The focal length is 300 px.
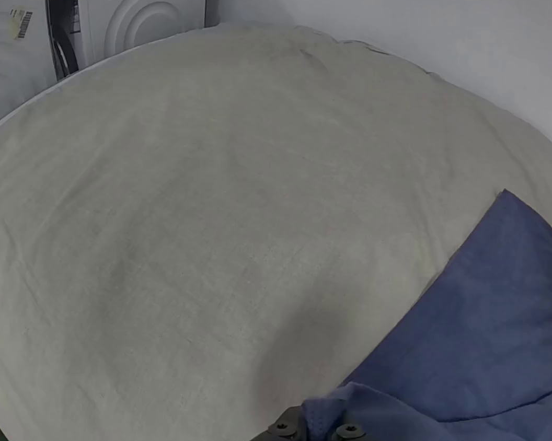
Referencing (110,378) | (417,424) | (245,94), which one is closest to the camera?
(417,424)

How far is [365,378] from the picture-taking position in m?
0.16

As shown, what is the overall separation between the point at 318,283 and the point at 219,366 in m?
0.09

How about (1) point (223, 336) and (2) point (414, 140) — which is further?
(2) point (414, 140)

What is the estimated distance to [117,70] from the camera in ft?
1.79

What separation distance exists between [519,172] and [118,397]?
61.4 cm

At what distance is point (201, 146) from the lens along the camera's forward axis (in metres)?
0.33

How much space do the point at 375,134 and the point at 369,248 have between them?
0.677 ft

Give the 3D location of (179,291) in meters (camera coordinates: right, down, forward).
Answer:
(-0.070, 0.048, 0.203)

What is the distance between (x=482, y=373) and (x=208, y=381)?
0.20m

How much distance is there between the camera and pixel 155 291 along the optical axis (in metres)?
0.20

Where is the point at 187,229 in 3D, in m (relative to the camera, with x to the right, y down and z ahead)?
(-0.074, 0.006, 0.244)

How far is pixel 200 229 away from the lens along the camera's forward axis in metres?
0.24

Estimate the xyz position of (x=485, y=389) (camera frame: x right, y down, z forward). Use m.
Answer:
(0.152, 0.118, 0.154)

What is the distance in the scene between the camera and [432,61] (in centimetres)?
84.5

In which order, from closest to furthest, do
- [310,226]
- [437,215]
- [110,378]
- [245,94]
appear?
[110,378] < [310,226] < [437,215] < [245,94]

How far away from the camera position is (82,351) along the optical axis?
0.545 ft

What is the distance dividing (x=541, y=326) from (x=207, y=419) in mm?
296

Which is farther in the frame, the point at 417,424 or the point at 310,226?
the point at 310,226

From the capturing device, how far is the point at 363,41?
0.93 metres

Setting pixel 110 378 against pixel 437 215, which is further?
pixel 437 215

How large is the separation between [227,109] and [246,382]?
34.6cm

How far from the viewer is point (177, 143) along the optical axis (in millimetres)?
335
